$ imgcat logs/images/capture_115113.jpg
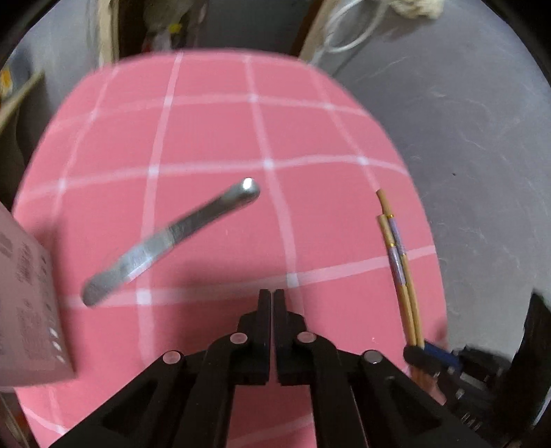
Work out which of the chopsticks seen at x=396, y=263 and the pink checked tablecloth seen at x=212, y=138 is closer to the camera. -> the chopsticks
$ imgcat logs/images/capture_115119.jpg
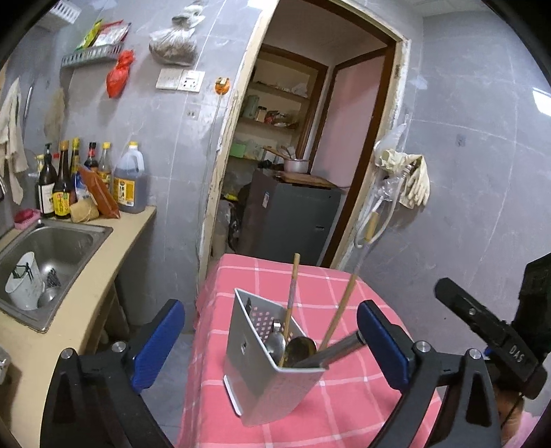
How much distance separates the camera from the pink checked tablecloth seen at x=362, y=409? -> 23.5 cm
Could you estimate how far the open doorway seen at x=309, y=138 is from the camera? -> 199.4 cm
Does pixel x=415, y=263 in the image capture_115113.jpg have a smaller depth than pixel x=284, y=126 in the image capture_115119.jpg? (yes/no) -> yes
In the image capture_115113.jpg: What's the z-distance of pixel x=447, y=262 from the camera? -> 46.2 cm
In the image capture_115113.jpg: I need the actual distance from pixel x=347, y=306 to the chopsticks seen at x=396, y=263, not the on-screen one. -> 6.2 cm
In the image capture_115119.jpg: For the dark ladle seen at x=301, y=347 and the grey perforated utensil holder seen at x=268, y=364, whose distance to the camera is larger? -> the dark ladle
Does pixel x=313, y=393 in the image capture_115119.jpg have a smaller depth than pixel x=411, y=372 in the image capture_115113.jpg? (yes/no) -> no
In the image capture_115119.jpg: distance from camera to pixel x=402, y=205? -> 91.2 cm
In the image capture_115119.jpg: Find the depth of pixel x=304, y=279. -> 56.4 cm
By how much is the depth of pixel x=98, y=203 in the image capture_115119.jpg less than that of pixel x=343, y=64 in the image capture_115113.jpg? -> 12.5 cm
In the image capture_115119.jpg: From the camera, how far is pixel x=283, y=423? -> 20.3 cm
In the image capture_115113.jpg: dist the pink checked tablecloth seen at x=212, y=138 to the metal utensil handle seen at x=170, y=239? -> 11.5 cm
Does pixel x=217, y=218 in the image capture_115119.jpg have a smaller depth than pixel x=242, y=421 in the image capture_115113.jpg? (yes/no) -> no
